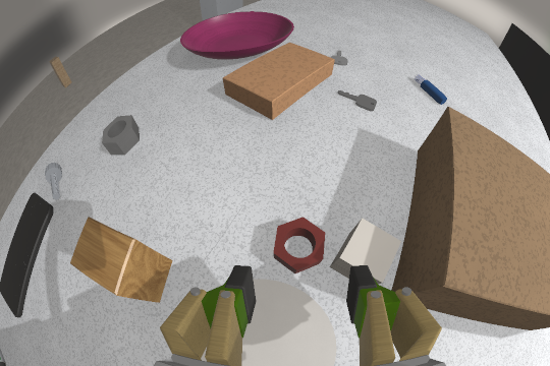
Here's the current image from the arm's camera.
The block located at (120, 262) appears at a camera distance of 92 millimeters.
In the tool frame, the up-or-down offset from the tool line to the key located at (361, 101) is 117 millimeters up.
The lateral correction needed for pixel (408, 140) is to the right.
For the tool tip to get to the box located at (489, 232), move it 114 millimeters right, 29 millimeters up and 5 millimeters back.
